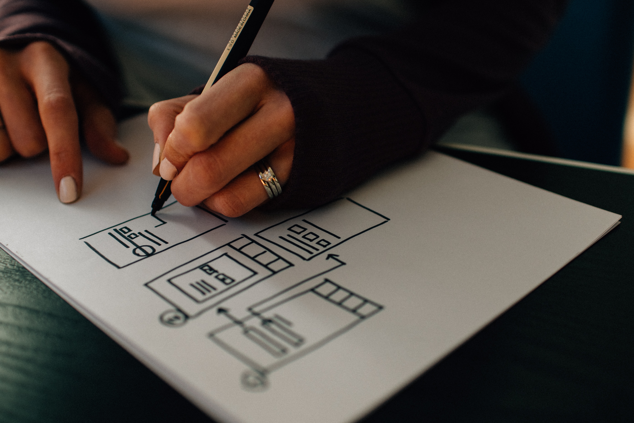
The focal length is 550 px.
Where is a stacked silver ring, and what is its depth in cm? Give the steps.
Position in the image: (268, 179)
Edge pixels: (258, 161), (277, 195)
Size in pixels = √((277 - 258)² + (195 - 161)²) = 39 px
True size ≈ 2.0 cm
Distance from the camera = focal length · true size / size in pixels = 550 · 2.0 / 39 = 28.2 cm
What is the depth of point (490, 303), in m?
0.23
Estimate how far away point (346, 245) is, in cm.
26.3
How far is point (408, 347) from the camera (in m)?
0.21
